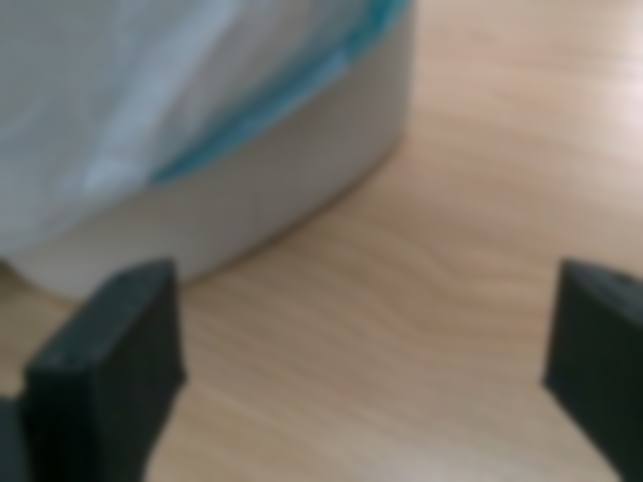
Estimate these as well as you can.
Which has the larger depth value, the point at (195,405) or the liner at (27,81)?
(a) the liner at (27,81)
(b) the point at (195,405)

b

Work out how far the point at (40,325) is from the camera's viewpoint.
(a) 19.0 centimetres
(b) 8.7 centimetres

a

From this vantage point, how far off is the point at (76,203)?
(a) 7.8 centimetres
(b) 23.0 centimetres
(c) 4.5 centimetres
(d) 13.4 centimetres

d

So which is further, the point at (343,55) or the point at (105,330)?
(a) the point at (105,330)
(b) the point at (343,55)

b

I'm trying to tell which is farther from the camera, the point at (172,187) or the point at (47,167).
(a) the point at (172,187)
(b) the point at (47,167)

a

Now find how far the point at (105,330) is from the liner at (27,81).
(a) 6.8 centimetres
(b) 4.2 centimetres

a

